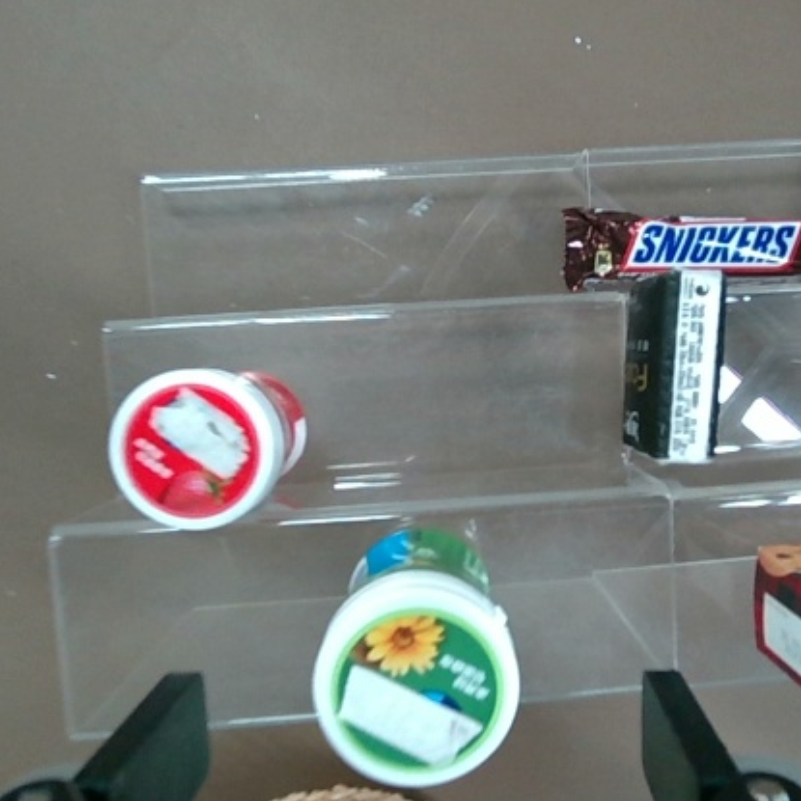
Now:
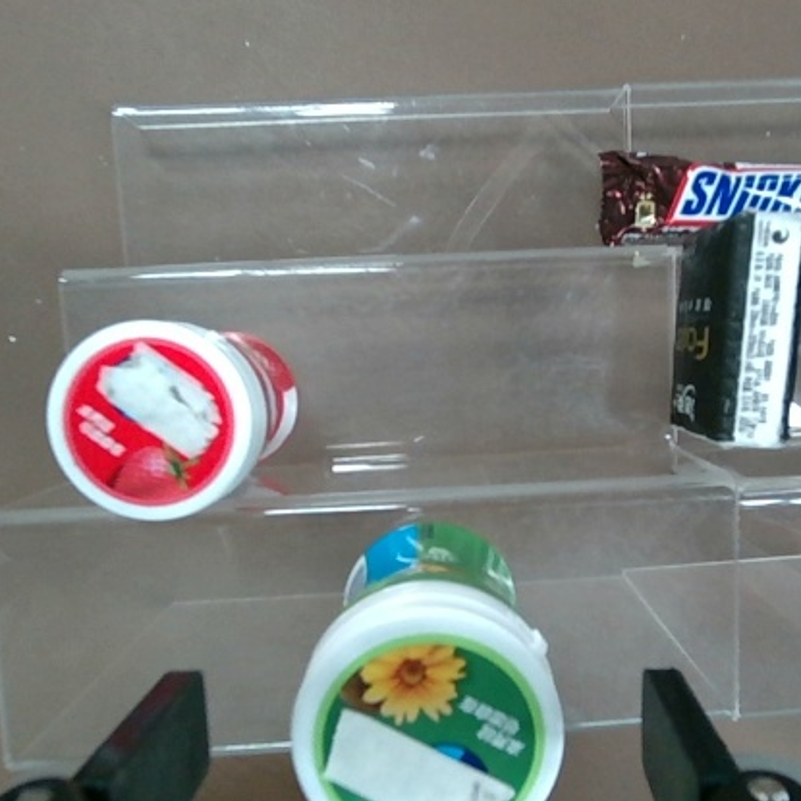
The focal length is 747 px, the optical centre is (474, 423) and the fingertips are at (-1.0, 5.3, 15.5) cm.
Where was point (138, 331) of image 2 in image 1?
[182, 378]
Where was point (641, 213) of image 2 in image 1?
[599, 261]
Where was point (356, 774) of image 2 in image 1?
[362, 715]
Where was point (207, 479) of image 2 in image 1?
[238, 496]
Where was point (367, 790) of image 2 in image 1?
[371, 727]
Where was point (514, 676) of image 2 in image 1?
[480, 640]
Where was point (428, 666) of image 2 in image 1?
[416, 632]
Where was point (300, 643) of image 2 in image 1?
[314, 628]
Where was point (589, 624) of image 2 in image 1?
[551, 611]
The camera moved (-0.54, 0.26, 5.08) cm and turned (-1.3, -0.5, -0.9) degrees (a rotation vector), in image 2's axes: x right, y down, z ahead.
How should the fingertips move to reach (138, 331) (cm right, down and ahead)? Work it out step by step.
In image 1: (182, 378)
Lens distortion: small
Corrected for the turn = (182, 378) rotated by (1.3, 0.5, 0.9) degrees = (190, 357)
Shift in x = 190 - 138 = 52 px
Pixels from centre = 190 - 474 = -284 px
Depth = (focal length × move right - pixels from centre × move ahead) / shift = (747 × (-0.54) - (-284) × 5.08) / 52 = (-403.38 - (-1442.72)) / 52 = 1039.34 / 52 = 20.0 cm
Right of the camera = (x - centre x) × depth / focal length = (138 - 474) × 20.0 / 747 = -9.0 cm
Down from the camera = (y - centre y) × depth / focal length = (331 - 423) × 20.0 / 747 = -2.5 cm
From the fingertips = (right, down, depth) - fingertips = (-9.0, -2.5, 20.0) - (-1.0, 5.3, 15.5) = (-8.0, -7.8, 4.5) cm
Is that point where the fingertips would close? no
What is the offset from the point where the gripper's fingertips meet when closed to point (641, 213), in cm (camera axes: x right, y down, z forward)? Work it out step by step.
In image 1: (599, 261)
Lens distortion: small
Corrected for the turn = (599, 261) rotated by (1.3, 0.5, 0.9) degrees = (609, 245)
Shift in x = 609 - 641 = -32 px
Pixels from centre = 609 - 474 = 135 px
Depth = (focal length × move right - pixels from centre × move ahead) / shift = (747 × (-0.54) - 135 × 5.08) / (-32) = (-403.38 - 685.8) / (-32) = -1089.18 / (-32) = 34.0 cm
Right of the camera = (x - centre x) × depth / focal length = (641 - 474) × 34.0 / 747 = 7.6 cm
Down from the camera = (y - centre y) × depth / focal length = (213 - 423) × 34.0 / 747 = -9.6 cm
From the fingertips = (right, down, depth) - fingertips = (7.6, -9.6, 34.0) - (-1.0, 5.3, 15.5) = (8.6, -14.9, 18.5) cm
Is that point where the fingertips would close? no
